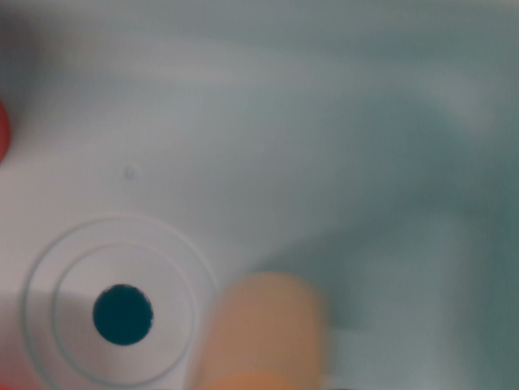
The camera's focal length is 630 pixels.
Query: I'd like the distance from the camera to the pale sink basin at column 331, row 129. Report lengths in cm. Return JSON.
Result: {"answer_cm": 17.8}
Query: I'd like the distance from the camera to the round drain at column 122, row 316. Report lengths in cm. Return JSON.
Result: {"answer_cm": 18.6}
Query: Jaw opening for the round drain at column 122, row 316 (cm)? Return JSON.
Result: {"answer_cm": 5.9}
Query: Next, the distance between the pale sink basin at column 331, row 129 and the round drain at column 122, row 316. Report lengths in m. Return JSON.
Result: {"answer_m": 0.081}
